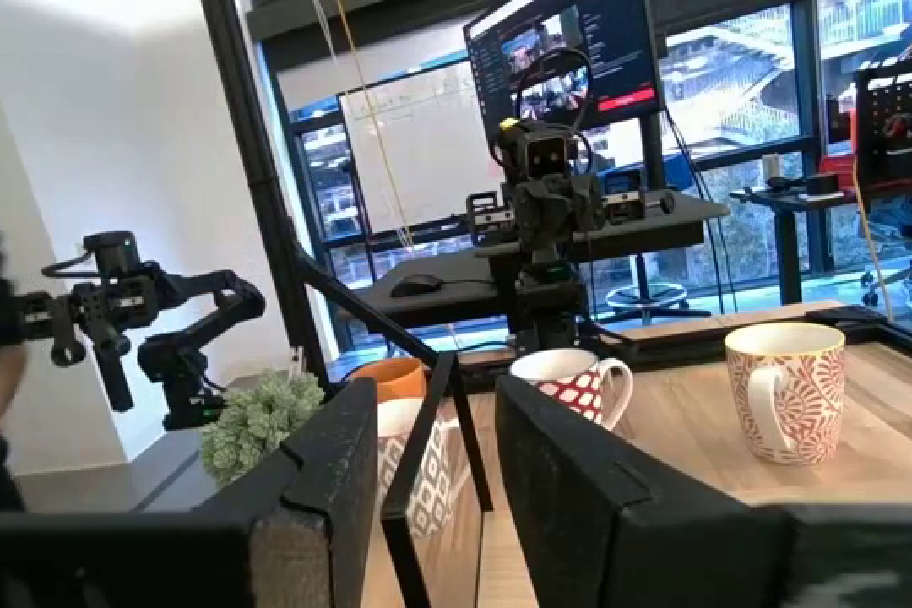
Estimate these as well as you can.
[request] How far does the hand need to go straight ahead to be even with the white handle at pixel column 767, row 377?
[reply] 298 millimetres
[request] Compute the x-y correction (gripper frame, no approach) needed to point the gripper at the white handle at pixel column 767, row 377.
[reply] Right: 296 millimetres; down: 154 millimetres
